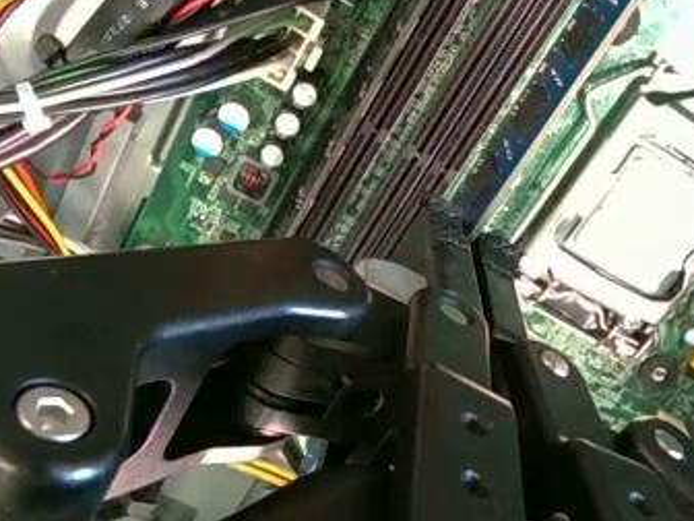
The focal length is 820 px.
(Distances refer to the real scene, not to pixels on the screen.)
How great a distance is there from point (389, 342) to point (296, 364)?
16 millimetres

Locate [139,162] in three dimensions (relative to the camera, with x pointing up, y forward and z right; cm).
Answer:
(2.6, 22.7, -5.6)

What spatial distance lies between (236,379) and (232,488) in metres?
0.189

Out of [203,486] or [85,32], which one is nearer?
[85,32]

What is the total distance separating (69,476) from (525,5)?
0.161 meters

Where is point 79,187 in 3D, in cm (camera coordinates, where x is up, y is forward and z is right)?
(2.0, 23.0, -7.3)

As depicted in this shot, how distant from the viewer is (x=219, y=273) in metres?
0.102

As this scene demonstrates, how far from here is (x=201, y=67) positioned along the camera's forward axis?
157 mm

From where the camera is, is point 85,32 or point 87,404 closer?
point 87,404

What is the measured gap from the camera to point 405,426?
0.088 meters

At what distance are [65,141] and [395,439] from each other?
16.5 centimetres

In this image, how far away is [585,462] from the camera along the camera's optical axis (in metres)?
0.094

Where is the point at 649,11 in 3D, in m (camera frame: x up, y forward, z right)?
(0.059, 0.195, 0.072)

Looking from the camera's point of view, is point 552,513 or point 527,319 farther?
point 527,319

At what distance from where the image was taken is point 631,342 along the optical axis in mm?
232

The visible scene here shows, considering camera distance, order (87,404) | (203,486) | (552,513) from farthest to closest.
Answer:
(203,486)
(552,513)
(87,404)

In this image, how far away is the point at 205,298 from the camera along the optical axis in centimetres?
9.7

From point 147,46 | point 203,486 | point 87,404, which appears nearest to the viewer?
point 87,404

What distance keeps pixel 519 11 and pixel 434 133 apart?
3.5 cm

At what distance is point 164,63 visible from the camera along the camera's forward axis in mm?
152

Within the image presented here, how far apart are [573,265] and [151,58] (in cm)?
12.5

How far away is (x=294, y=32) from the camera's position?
0.584ft

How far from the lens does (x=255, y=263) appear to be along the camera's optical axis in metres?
0.108
